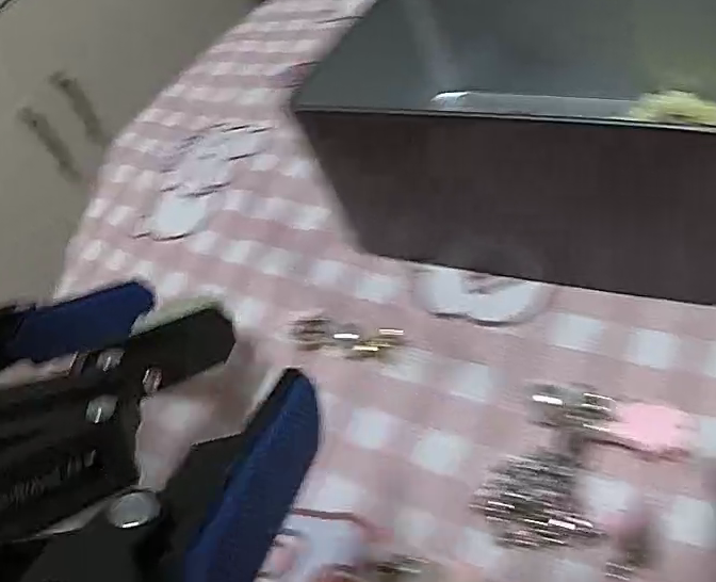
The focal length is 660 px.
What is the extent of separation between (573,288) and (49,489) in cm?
15.9

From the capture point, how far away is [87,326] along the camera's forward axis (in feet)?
0.699

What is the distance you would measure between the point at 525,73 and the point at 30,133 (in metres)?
0.712

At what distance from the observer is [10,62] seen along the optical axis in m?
0.711

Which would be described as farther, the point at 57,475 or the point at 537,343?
the point at 537,343

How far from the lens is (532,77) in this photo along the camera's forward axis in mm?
253

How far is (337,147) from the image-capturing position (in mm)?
200

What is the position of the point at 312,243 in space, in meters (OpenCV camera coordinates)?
(-0.018, -0.018, 0.259)

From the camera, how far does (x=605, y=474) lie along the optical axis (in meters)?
0.159

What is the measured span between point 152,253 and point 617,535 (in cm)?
23.1

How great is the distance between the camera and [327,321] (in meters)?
0.231

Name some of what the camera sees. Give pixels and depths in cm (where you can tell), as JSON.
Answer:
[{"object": "silver chain", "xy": [532, 489]}, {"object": "tin", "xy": [564, 143], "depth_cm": 15.2}]

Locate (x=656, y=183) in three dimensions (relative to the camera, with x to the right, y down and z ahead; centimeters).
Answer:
(7.2, -2.6, 14.7)

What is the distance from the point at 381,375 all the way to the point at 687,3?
16.3 cm

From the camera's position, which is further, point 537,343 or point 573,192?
point 537,343

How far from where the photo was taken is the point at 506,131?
0.159 m

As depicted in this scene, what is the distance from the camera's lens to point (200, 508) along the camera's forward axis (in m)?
0.086

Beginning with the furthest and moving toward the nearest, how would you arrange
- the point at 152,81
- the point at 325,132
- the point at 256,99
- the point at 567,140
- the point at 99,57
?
1. the point at 152,81
2. the point at 99,57
3. the point at 256,99
4. the point at 325,132
5. the point at 567,140
